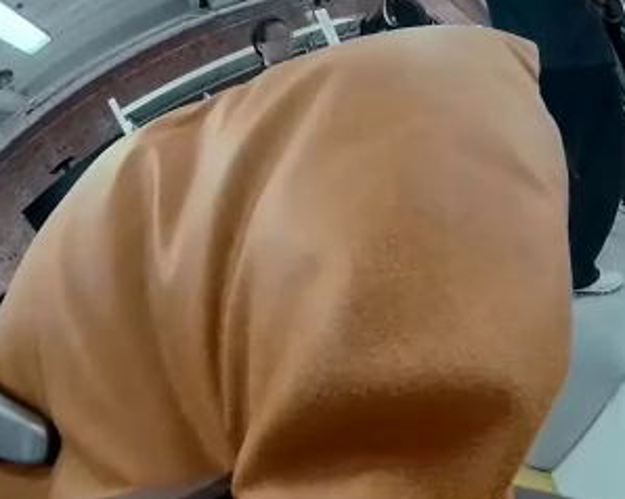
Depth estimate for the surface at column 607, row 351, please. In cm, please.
around 41 cm
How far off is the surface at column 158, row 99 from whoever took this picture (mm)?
around 2709 mm
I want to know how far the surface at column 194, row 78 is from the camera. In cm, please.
around 269 cm
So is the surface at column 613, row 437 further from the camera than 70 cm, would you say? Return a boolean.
false
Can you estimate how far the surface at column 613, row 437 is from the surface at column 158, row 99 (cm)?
around 346 cm
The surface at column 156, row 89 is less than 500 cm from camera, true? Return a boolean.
true
